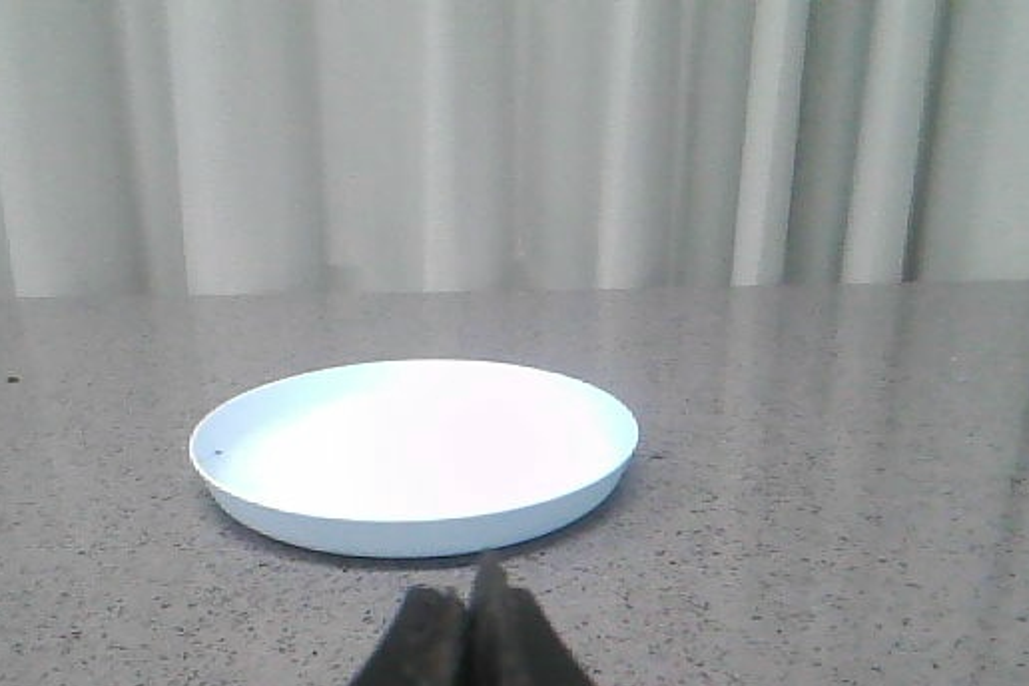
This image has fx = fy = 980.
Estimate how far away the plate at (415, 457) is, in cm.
39.2
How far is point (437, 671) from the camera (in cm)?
9.3
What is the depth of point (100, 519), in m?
0.380
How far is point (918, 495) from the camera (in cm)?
38.7
